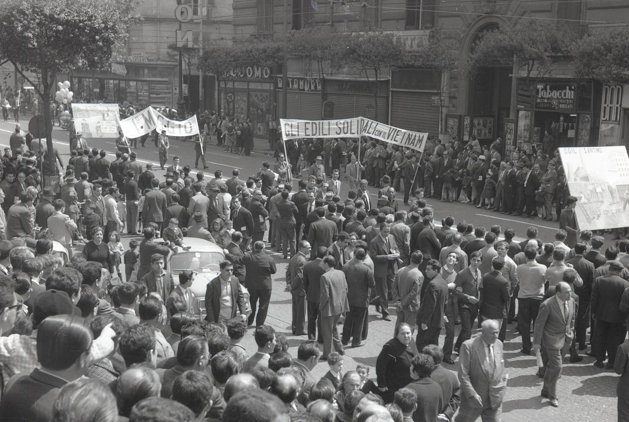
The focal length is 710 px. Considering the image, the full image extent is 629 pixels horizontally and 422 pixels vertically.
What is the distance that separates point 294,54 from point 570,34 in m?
15.4

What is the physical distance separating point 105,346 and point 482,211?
1777cm

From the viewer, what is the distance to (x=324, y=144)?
28922mm

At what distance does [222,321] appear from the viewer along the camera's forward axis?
9.19 meters

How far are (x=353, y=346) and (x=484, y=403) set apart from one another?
345 cm

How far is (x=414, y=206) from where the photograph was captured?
13883 millimetres

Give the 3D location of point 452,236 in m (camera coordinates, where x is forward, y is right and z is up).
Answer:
(11.06, 2.16, -0.40)

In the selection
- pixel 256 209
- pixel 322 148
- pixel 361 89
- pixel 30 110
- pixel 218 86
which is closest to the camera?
pixel 256 209

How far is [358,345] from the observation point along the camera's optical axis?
10.4 meters

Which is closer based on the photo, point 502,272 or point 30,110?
point 502,272

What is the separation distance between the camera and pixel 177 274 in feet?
36.3

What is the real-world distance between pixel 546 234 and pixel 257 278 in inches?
401

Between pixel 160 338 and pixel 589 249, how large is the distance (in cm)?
722

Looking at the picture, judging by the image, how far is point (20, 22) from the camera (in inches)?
727

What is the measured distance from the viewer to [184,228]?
525 inches

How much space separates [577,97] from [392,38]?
30.9 feet

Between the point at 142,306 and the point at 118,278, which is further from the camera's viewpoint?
the point at 118,278

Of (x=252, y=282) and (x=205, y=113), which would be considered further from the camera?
(x=205, y=113)

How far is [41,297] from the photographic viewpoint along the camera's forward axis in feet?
18.8

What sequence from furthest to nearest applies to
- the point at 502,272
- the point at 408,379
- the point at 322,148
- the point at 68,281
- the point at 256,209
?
1. the point at 322,148
2. the point at 256,209
3. the point at 502,272
4. the point at 408,379
5. the point at 68,281

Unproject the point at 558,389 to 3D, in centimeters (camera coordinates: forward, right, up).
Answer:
(896, 308, -226)

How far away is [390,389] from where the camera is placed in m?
7.30

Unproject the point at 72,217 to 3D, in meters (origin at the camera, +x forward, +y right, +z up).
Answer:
(14.67, -4.99, -0.14)
